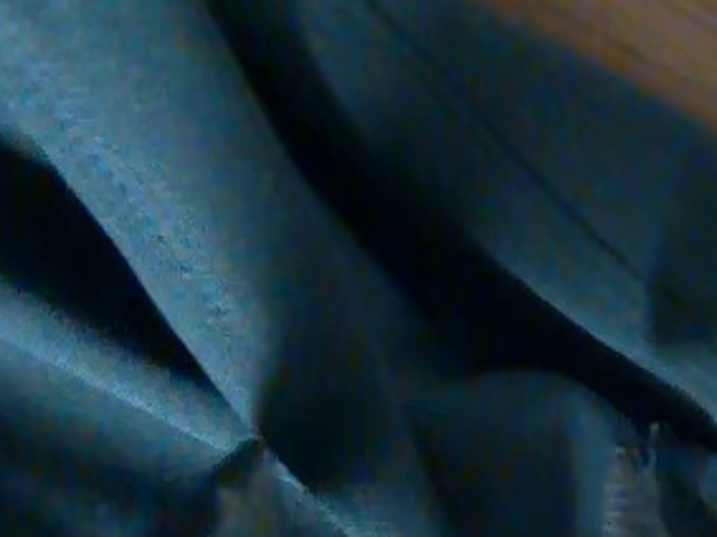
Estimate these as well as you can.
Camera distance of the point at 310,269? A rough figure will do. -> It's about 0.11 m away.
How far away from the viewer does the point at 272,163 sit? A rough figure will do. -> Maybe 0.11 m.
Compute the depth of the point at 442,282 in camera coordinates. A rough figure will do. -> 0.12 m or so.
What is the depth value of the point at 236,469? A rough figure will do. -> Approximately 0.09 m.
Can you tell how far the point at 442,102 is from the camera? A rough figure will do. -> Its depth is about 0.11 m.
